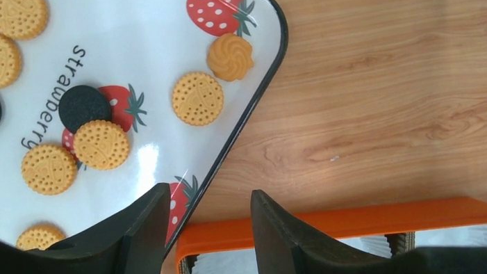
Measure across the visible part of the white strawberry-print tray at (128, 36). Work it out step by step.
Physical size ≈ 19.9 cm
Opposite edges: (20, 75), (211, 177)
Size in pixels = √((211 − 20)² + (177 − 75)²) = 217 px
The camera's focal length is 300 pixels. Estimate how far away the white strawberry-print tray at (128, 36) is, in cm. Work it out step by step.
Depth = focal length × physical size / size in pixels = 300 × 19.9 / 217 = 27.5 cm
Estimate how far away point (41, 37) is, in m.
0.267
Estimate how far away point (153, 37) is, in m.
0.272
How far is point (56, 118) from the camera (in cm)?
27.9
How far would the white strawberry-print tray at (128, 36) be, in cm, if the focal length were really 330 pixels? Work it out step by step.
Depth = focal length × physical size / size in pixels = 330 × 19.9 / 217 = 30.3 cm
